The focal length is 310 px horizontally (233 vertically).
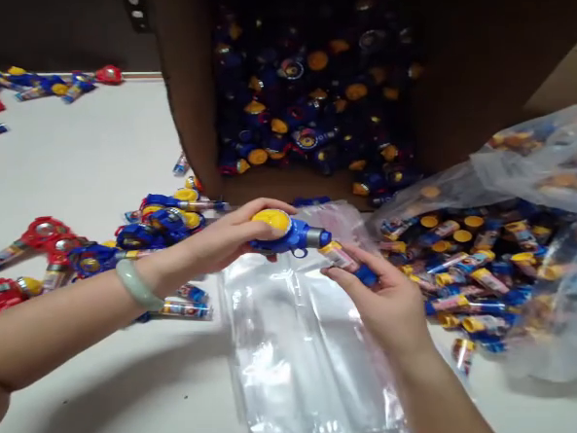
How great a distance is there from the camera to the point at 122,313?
0.837 feet

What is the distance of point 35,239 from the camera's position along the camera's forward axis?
459 mm

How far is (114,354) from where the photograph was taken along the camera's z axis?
0.38 meters

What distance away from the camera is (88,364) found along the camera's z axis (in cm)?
36.9

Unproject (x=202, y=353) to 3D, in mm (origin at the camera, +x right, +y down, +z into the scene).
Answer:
(-113, 234, 392)

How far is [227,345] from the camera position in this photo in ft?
1.31

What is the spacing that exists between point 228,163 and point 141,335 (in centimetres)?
41.1

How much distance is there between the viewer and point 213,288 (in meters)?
0.45

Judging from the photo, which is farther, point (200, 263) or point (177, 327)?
point (177, 327)

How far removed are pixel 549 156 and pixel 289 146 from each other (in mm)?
367

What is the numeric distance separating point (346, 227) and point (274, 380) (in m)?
0.30

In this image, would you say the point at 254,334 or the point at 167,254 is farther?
the point at 254,334

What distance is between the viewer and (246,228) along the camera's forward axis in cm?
27.6

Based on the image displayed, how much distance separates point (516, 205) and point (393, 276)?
0.30 metres

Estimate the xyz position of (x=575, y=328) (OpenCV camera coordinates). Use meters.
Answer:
(0.313, 0.163, 0.372)

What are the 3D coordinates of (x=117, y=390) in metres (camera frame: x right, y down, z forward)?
(-0.207, 0.279, 0.358)

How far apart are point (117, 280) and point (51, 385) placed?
25.4 cm

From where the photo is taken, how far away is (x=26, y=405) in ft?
1.10

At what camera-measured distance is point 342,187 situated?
2.022 ft

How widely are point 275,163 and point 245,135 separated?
105mm
